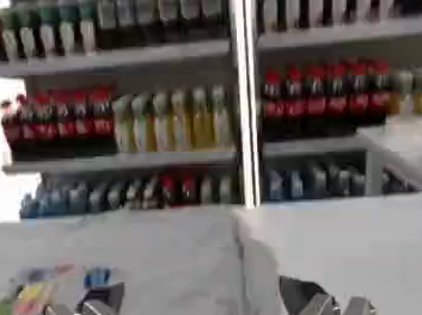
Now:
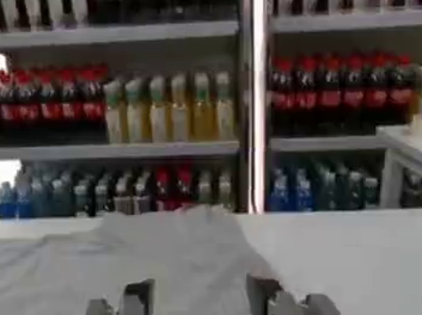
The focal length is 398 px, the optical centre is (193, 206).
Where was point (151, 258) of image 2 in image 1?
[144, 242]
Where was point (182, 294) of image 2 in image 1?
[165, 264]
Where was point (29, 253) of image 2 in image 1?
[51, 242]
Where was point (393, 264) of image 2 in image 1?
[330, 238]
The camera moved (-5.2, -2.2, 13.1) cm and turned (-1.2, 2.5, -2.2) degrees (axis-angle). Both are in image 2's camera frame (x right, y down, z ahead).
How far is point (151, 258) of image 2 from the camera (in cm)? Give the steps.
Match in image 1: (144, 242)
Lens distortion: small
Without the rotation = (144, 242) rotated by (1.2, -2.5, 2.2) degrees = (125, 232)
Disparity in x = 125 - 151 = -26 px
Pixels from centre = 125 - 193 = -68 px
Depth = (focal length * move right - pixels from centre * move ahead) / disparity = (398 * (-5.2) - (-68) * 13.1) / (-26) = (-2069.6 - (-890.8)) / (-26) = -1178.8 / (-26) = 45.3 cm
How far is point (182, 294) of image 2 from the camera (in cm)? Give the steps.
Match in image 1: (165, 264)
Lens distortion: small
Without the rotation = (165, 264) rotated by (1.2, -2.5, 2.2) degrees = (146, 254)
Disparity in y = 254 - 294 = -40 px
Pixels from centre = 254 - 206 = 48 px
Depth = (focal length * move down - pixels from centre * move ahead) / disparity = (398 * (-2.2) - 48 * 13.1) / (-40) = (-875.6 - 628.8) / (-40) = -1504.4 / (-40) = 37.6 cm
